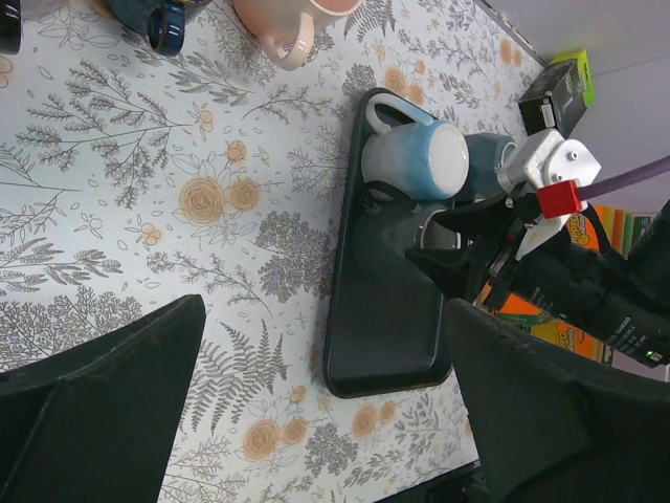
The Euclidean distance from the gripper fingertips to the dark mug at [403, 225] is 28 cm.
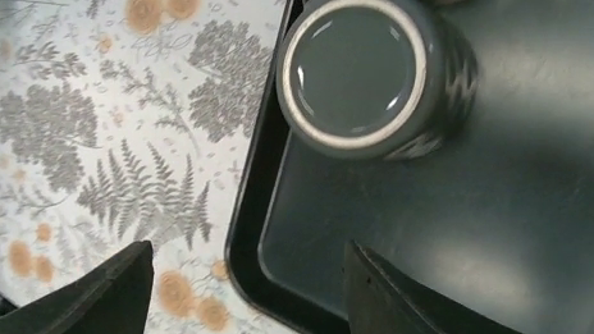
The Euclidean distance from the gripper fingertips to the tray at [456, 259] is 20 cm.
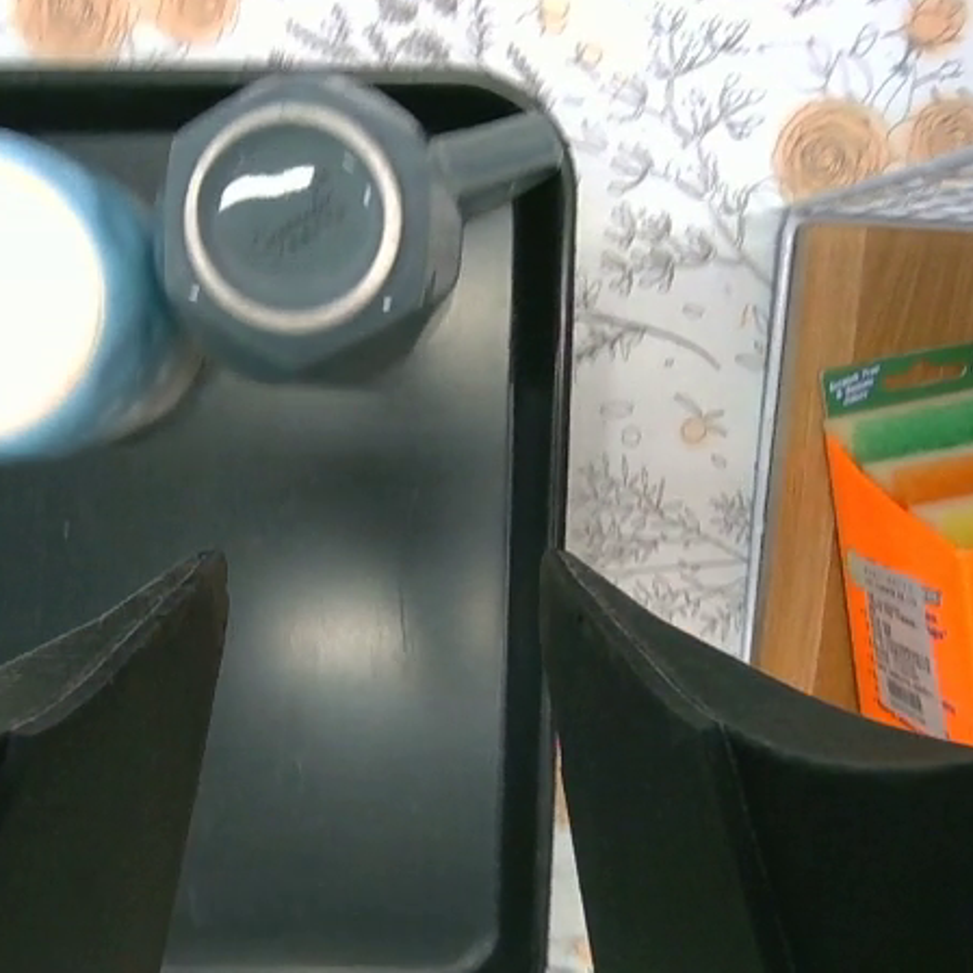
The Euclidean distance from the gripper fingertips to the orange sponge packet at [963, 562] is 17 cm.
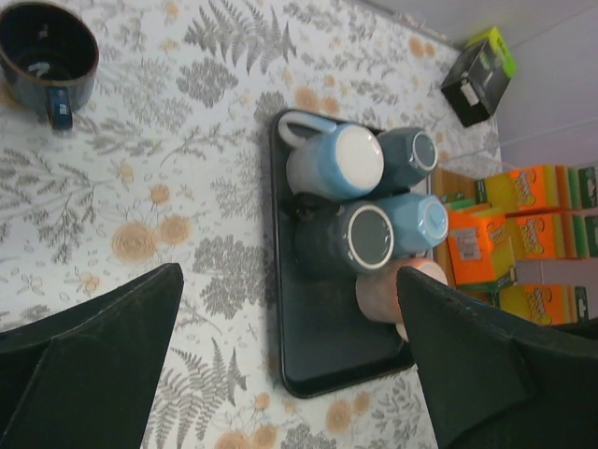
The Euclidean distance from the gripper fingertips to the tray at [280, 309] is 27 cm.
